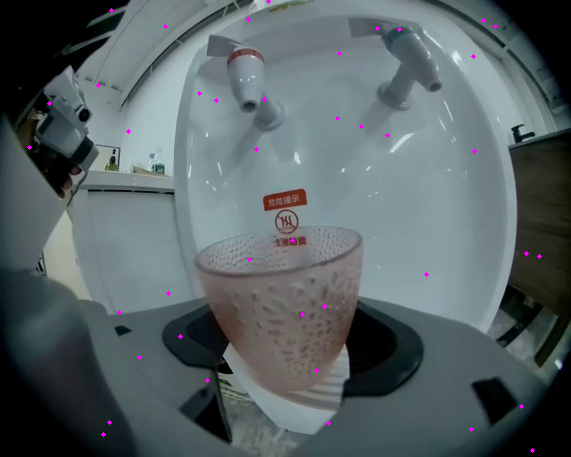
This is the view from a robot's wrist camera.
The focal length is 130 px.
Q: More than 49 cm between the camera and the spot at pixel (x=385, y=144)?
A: no
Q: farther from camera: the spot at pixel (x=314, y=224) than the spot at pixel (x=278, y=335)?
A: yes
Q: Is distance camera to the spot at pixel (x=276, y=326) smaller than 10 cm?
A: yes
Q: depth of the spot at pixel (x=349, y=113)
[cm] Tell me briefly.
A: Close to 28.5 cm.
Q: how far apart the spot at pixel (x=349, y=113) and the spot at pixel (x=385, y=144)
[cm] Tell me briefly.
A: Straight line: 12.8 cm.
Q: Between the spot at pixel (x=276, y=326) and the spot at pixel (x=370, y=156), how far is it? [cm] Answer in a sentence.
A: I get 39.0 cm.
